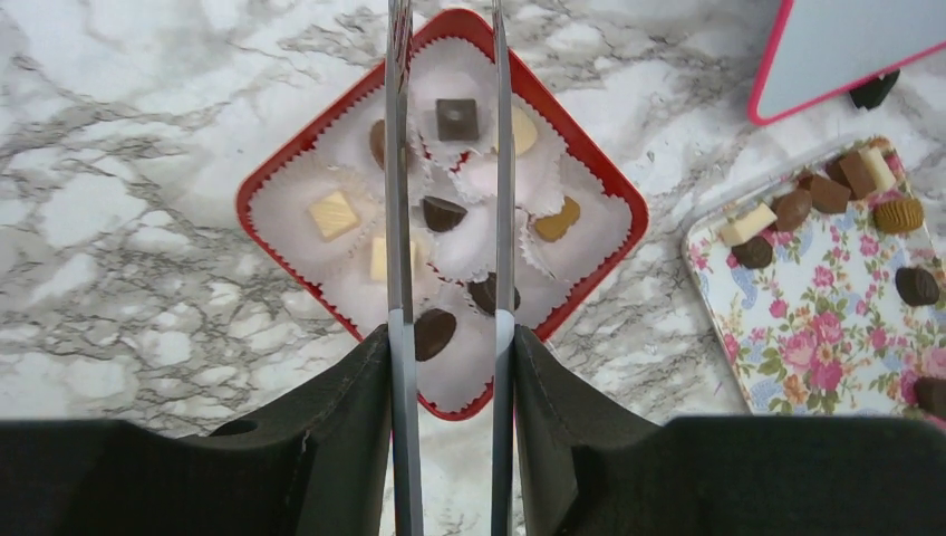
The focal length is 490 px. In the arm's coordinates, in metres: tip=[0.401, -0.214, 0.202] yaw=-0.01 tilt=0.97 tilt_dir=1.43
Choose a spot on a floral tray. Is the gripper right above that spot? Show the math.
Floral tray: pixel (829, 346)
Going straight down, the gripper lands at: (414, 323)
Error right in the image ~ 0.333 m
Error up in the image ~ -0.021 m
Image right, in the arm's axes = (cos(yaw), sin(yaw)) = (cos(-0.01), sin(-0.01)) = (1.000, -0.010)
Image up, in the arm's axes = (-sin(yaw), cos(yaw)) = (0.010, 1.000)
Move = error right * image right + error up * image up = 0.333 * (1.000, -0.010) + (-0.021) * (0.010, 1.000) = (0.333, -0.024) m
New position = tip + move = (0.401, -0.214) + (0.333, -0.024) = (0.734, -0.238) m
Length of the move = sqrt(0.333**2 + (-0.024)**2) = 0.334 m
Lined up (within 0.02 m)? 0.334 >= 0.02, so no
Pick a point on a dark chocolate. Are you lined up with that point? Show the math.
Dark chocolate: pixel (444, 212)
Going straight down, the gripper lands at: (414, 323)
Error right in the image ~ 0.018 m
Error up in the image ~ 0.071 m
Image right, in the arm's axes = (cos(yaw), sin(yaw)) = (cos(-0.01), sin(-0.01)) = (1.000, -0.010)
Image up, in the arm's axes = (-sin(yaw), cos(yaw)) = (0.010, 1.000)
Move = error right * image right + error up * image up = 0.018 * (1.000, -0.010) + 0.071 * (0.010, 1.000) = (0.019, 0.071) m
New position = tip + move = (0.401, -0.214) + (0.019, 0.071) = (0.420, -0.143) m
Length of the move = sqrt(0.019**2 + 0.071**2) = 0.073 m
Lined up (within 0.02 m)? 0.073 >= 0.02, so no
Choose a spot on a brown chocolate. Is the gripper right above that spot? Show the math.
Brown chocolate: pixel (917, 287)
Going straight down, the gripper lands at: (414, 323)
Error right in the image ~ 0.409 m
Error up in the image ~ 0.027 m
Image right, in the arm's axes = (cos(yaw), sin(yaw)) = (cos(-0.01), sin(-0.01)) = (1.000, -0.010)
Image up, in the arm's axes = (-sin(yaw), cos(yaw)) = (0.010, 1.000)
Move = error right * image right + error up * image up = 0.409 * (1.000, -0.010) + 0.027 * (0.010, 1.000) = (0.409, 0.023) m
New position = tip + move = (0.401, -0.214) + (0.409, 0.023) = (0.810, -0.191) m
Length of the move = sqrt(0.409**2 + 0.023**2) = 0.410 m
Lined up (within 0.02 m)? 0.410 >= 0.02, so no
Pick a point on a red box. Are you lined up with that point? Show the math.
Red box: pixel (457, 22)
Going straight down, the gripper lands at: (414, 323)
Error right in the image ~ 0.021 m
Error up in the image ~ 0.180 m
Image right, in the arm's axes = (cos(yaw), sin(yaw)) = (cos(-0.01), sin(-0.01)) = (1.000, -0.010)
Image up, in the arm's axes = (-sin(yaw), cos(yaw)) = (0.010, 1.000)
Move = error right * image right + error up * image up = 0.021 * (1.000, -0.010) + 0.180 * (0.010, 1.000) = (0.023, 0.180) m
New position = tip + move = (0.401, -0.214) + (0.023, 0.180) = (0.424, -0.034) m
Length of the move = sqrt(0.023**2 + 0.180**2) = 0.181 m
Lined up (within 0.02 m)? 0.181 >= 0.02, so no
